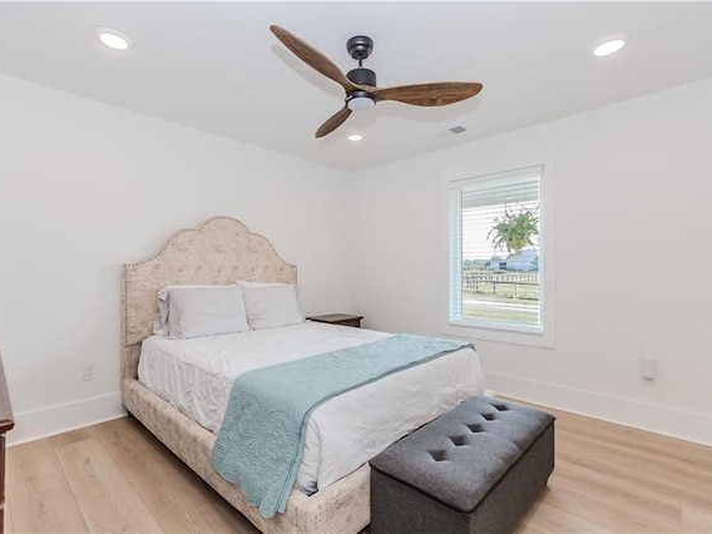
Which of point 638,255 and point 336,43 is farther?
point 638,255

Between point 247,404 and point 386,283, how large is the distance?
2.99 meters

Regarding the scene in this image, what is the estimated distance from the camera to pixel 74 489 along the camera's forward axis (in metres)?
2.02

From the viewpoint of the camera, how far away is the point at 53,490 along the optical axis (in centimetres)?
200

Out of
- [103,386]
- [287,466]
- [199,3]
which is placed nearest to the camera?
[287,466]

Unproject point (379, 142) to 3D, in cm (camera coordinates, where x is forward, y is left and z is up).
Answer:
(384, -23, 126)

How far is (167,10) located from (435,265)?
3.16 meters

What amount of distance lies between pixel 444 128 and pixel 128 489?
3529mm

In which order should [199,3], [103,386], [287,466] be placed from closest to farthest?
[287,466] → [199,3] → [103,386]

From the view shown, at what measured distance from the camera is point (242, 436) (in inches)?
68.8

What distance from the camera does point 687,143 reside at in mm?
2755

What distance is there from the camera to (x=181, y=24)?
198 centimetres

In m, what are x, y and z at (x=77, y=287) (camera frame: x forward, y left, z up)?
(2.79, 2.11, -0.16)

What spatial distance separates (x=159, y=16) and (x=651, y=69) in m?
2.99

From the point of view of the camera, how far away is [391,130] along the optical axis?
3536 millimetres

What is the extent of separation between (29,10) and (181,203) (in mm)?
1658

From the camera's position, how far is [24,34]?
6.82 ft

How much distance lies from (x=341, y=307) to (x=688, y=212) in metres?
3.45

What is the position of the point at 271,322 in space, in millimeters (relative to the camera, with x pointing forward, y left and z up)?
(3337, 757, -497)

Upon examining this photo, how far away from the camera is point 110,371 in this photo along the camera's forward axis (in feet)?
9.75

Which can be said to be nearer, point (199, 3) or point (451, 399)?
point (199, 3)

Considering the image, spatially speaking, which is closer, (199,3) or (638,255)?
(199,3)

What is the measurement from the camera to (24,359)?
2.56 meters
